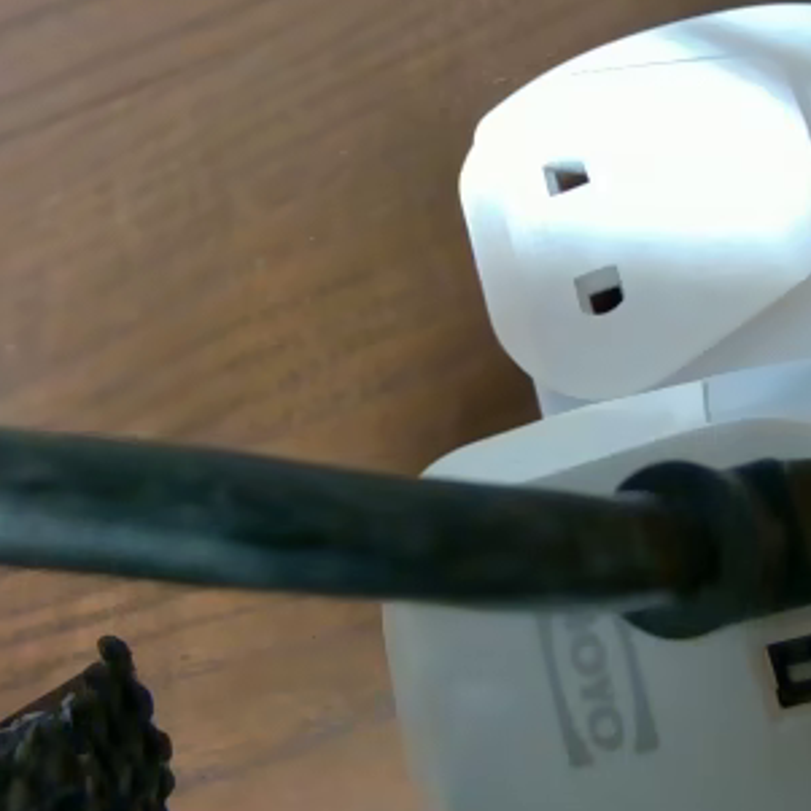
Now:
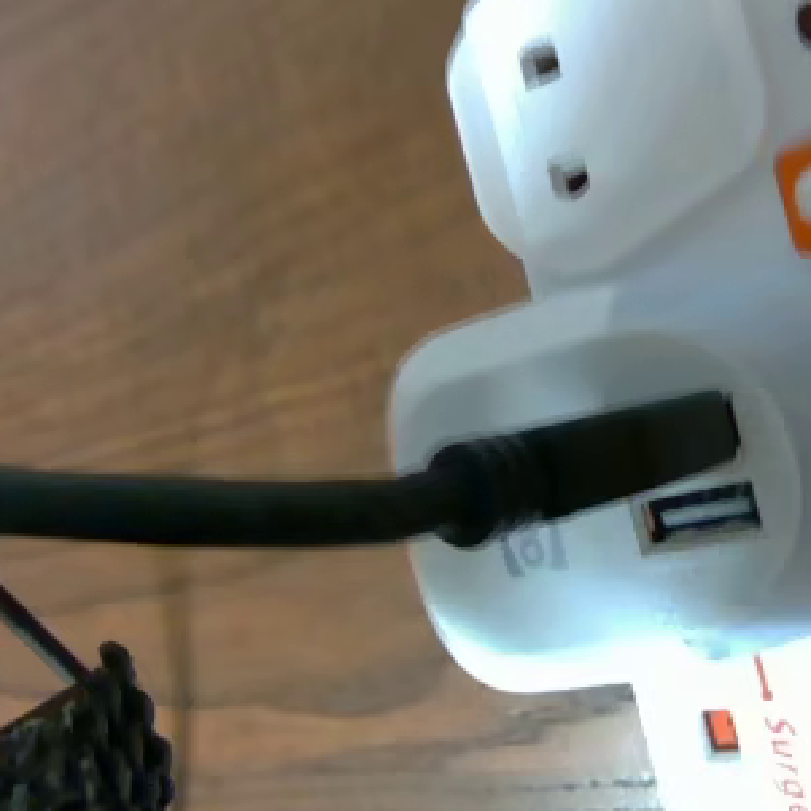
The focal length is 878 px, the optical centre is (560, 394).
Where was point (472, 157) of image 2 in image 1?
[486, 266]
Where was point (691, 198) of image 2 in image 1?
[747, 312]
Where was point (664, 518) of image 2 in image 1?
[790, 673]
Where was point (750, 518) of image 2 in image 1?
out of view
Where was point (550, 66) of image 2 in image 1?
[577, 180]
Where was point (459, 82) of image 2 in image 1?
[473, 191]
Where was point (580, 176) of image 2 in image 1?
[611, 292]
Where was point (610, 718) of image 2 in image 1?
out of view
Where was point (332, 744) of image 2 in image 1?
out of view
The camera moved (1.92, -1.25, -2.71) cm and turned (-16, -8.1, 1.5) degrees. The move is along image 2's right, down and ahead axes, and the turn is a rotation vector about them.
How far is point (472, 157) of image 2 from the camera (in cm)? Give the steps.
In image 1: (486, 266)
Lens distortion: small
Without the rotation = (486, 266) rotated by (16, 8.1, -1.5) degrees = (603, -2)
Parallax in y = -2 - 157 = -159 px
Pixels from centre = -2 - 394 = -396 px
Depth = (focal length * move down - pixels from centre * move ahead) / parallax = (878 * (-1.25) - (-396) * (-2.71)) / (-159) = (-1097.5 - 1073.16) / (-159) = -2170.66 / (-159) = 13.7 cm
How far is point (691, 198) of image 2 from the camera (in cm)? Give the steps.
In image 1: (747, 312)
Lens distortion: small
Without the rotation = (747, 312) rotated by (16, 8.1, -1.5) degrees = (895, 34)
Parallax in x = 895 - 691 = 204 px
Pixels from centre = 895 - 560 = 335 px
Depth = (focal length * move right - pixels from centre * move ahead) / parallax = (878 * 1.92 - 335 * (-2.71)) / 204 = (1685.76 - (-907.85)) / 204 = 2593.61 / 204 = 12.7 cm
